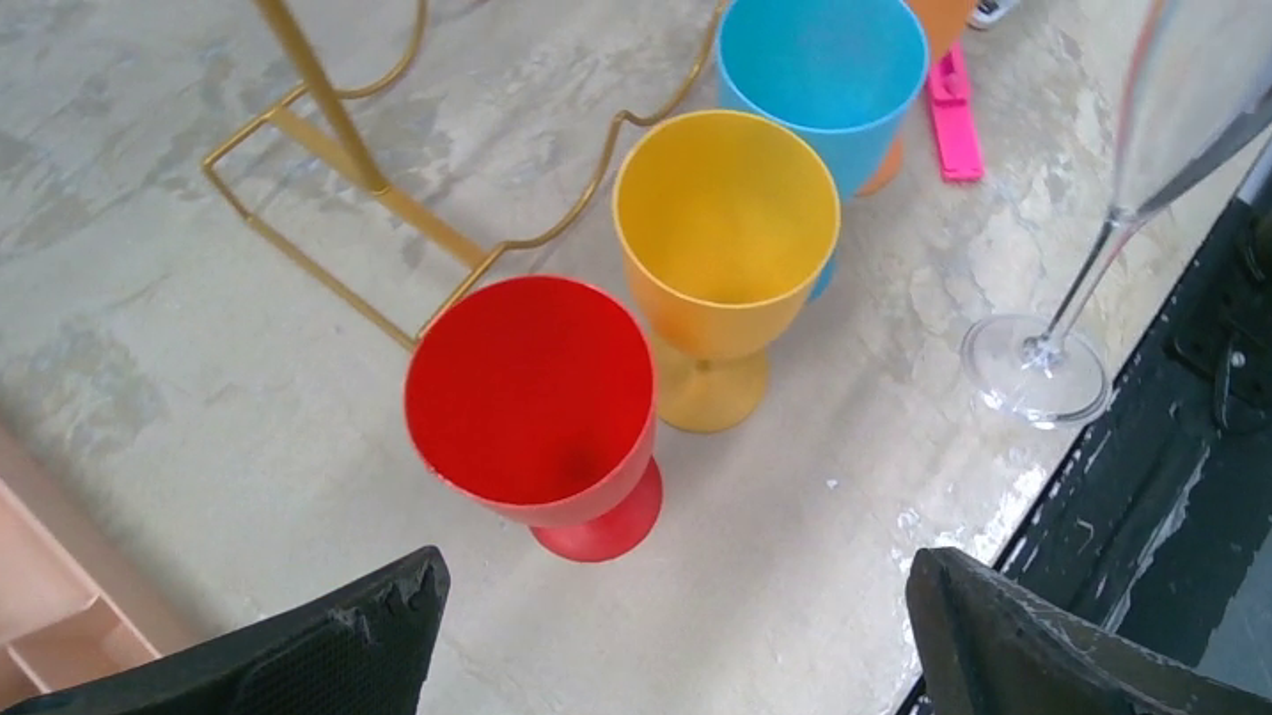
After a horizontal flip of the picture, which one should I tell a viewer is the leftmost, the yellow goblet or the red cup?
the yellow goblet
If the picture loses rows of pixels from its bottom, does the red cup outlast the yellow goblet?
no
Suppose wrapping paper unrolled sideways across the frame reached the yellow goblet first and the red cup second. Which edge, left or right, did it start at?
right
